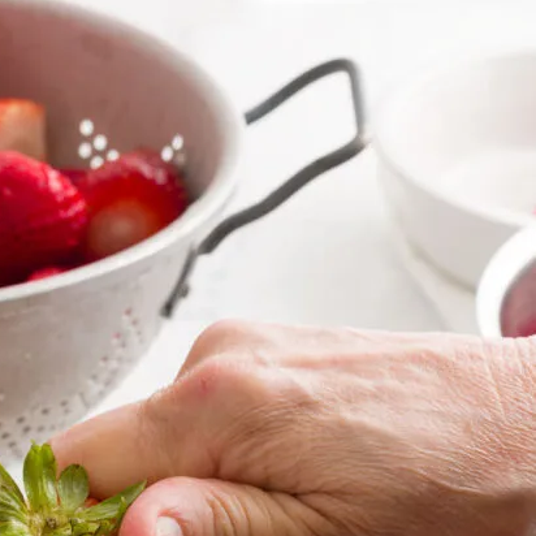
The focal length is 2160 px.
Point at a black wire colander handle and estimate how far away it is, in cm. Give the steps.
Location: (297, 177)
Endpoints: (165, 315), (358, 68)
Size in pixels = √((358 − 165)² + (315 − 68)²) = 313 px
Physical size ≈ 8.7 cm
Distance from the camera = focal length × physical size ÷ size in pixels = 2160 × 8.7 ÷ 313 = 60.0 cm
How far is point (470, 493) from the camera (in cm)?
49.3
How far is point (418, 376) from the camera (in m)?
0.503
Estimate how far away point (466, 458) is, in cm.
49.3
